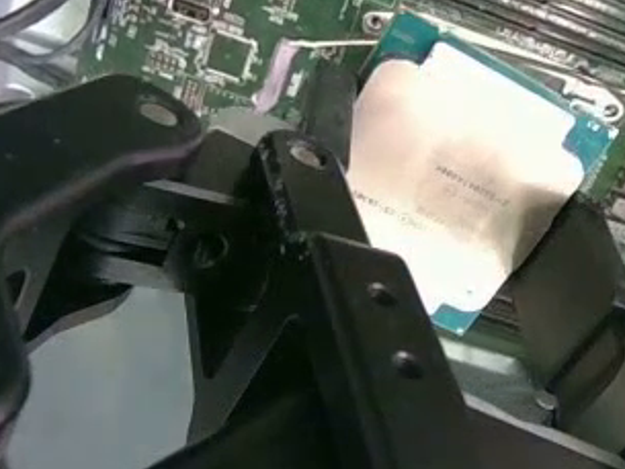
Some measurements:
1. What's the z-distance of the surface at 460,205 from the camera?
Roughly 14.5 centimetres from the viewpoint.
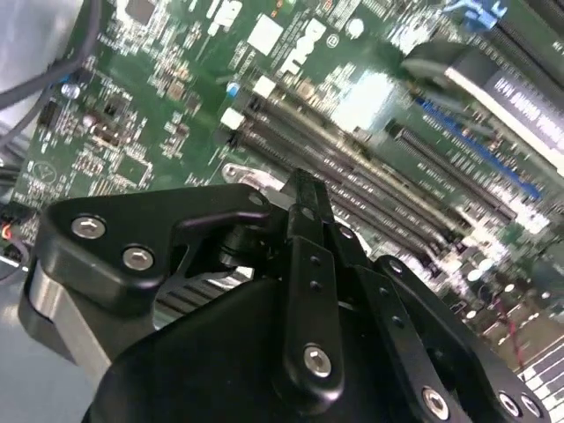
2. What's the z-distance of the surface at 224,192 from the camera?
Roughly 10.8 centimetres from the viewpoint.
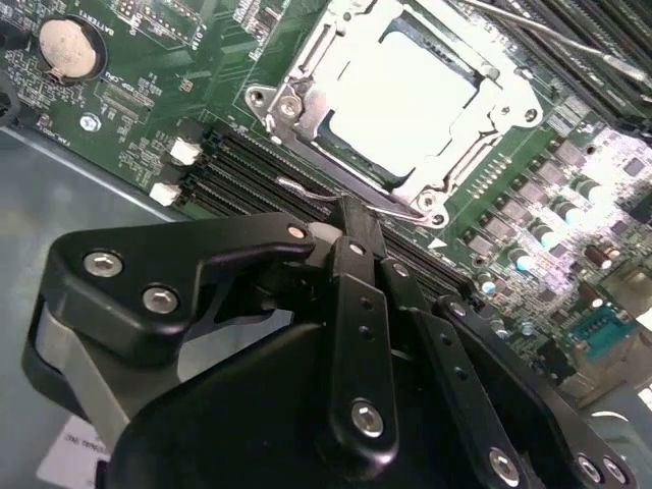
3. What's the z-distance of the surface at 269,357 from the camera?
Roughly 7.5 centimetres from the viewpoint.
